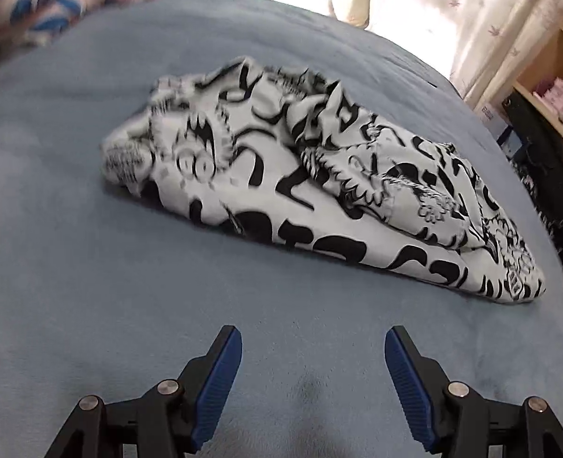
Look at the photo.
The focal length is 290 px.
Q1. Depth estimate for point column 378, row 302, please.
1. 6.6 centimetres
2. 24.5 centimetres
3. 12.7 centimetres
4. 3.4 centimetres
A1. 2.

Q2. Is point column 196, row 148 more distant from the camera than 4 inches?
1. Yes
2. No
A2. 1.

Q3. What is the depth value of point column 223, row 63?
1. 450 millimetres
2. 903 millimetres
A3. 1.

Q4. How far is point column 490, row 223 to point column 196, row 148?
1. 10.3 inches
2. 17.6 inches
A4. 2.

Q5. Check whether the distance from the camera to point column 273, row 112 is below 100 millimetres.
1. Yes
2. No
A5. 2.

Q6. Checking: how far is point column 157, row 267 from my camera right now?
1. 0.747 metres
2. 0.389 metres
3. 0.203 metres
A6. 3.

